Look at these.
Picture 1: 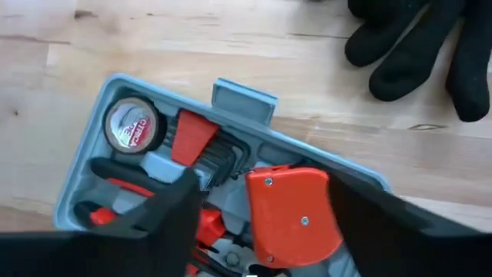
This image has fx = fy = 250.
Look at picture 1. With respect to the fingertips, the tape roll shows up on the left side of the frame.
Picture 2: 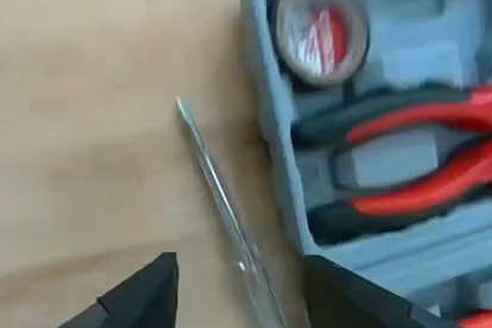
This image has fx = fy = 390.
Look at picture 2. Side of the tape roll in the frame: right.
